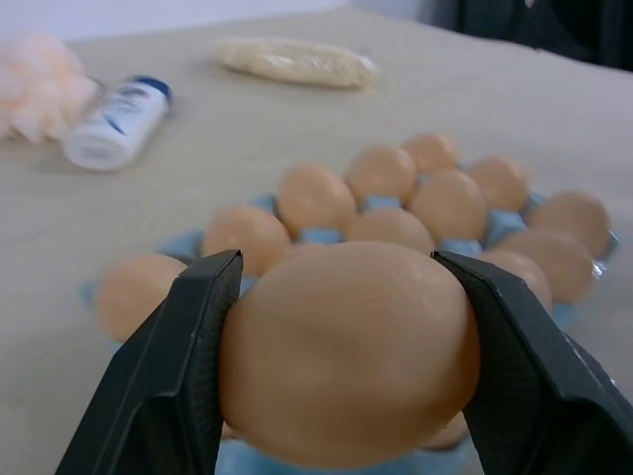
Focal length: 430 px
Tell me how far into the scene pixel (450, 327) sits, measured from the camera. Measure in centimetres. About 7.5 cm.
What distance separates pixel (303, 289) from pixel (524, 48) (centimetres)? About 83.4 cm.
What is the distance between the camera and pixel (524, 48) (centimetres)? About 74.9 cm.
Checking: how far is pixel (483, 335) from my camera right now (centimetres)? About 7.7 cm.
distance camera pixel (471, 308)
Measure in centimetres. About 8.1 cm.
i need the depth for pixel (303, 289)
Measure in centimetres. About 7.8 cm.
